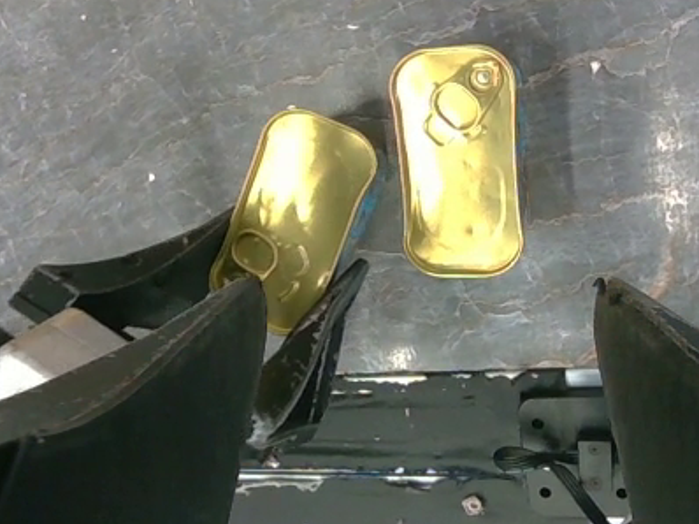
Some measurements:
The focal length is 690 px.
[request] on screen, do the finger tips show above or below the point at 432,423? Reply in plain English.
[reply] In the frame, the finger tips are above the point at 432,423.
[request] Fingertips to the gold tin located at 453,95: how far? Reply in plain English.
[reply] The gold tin located at 453,95 is located 16.4 centimetres from the end effector's fingertips.
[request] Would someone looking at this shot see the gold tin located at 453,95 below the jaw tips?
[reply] No.
